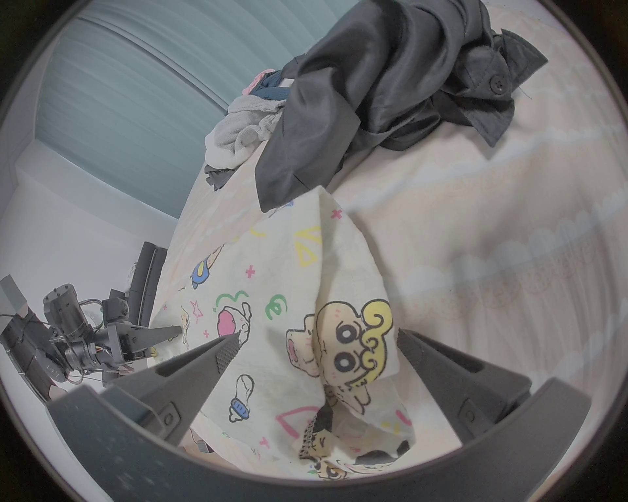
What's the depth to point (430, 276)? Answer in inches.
3.4 inches

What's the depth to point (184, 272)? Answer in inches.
13.7 inches

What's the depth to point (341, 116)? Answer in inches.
3.3 inches

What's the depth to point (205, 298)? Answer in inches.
4.9 inches

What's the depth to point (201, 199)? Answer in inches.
20.1 inches

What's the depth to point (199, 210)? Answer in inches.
18.7 inches

